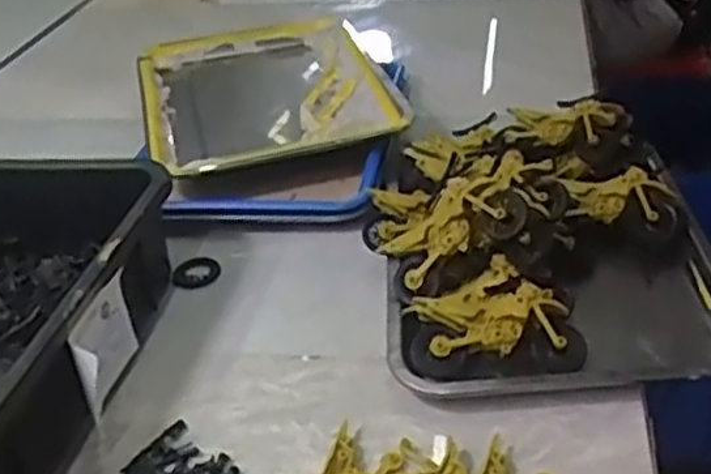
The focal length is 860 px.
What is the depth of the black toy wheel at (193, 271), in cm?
73.8
